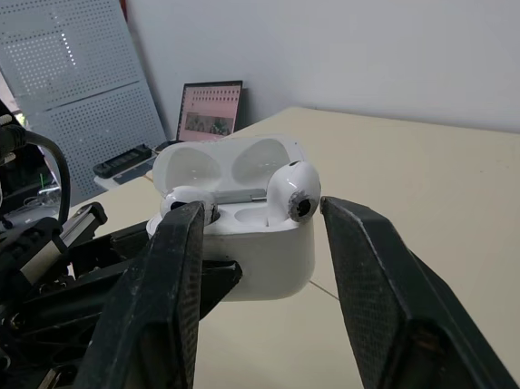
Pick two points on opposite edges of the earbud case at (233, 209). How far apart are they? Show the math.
Physical size ≈ 5.6 cm
Opposite edges: (227, 139), (241, 299)
Apparent size = √((241 - 227)² + (299 - 139)²) = 161 px
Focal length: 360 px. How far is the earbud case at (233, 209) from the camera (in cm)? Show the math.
Depth = focal length · physical size / apparent size = 360 · 5.6 / 161 = 12.5 cm
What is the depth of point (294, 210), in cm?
10.3
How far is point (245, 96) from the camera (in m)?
1.060
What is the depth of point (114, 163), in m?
1.123
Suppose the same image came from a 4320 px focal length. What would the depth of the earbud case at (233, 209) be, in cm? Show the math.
Depth = focal length · physical size / apparent size = 4320 · 5.6 / 161 = 150.3 cm
